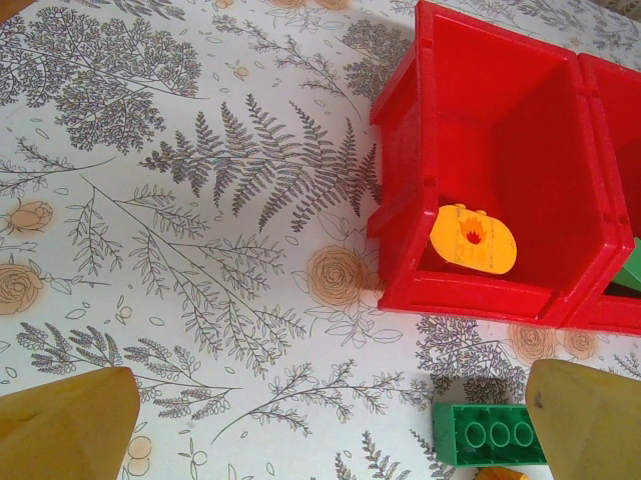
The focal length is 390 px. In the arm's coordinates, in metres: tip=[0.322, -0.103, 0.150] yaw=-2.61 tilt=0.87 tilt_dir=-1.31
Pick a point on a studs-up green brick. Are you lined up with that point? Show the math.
Studs-up green brick: pixel (475, 435)
Spot straight below the gripper: (257, 390)
Error right in the picture ≈ 0.121 m
Error up in the picture ≈ -0.026 m
Picture right, in the arm's axes = (cos(yaw), sin(yaw)) = (cos(-2.61), sin(-2.61)) = (-0.862, -0.507)
Picture up, in the arm's axes = (-sin(yaw), cos(yaw)) = (0.507, -0.862)
Move = error right × picture right + error up × picture up = 0.121 × (-0.862, -0.507) + (-0.026) × (0.507, -0.862) = (-0.117, -0.039) m
New position = tip + move = (0.322, -0.103) + (-0.117, -0.039) = (0.205, -0.142) m
Length of the move = √((-0.117)² + (-0.039)²) = 0.123 m
Lined up (within 0.02 m)? 0.123 ≥ 0.02, so no
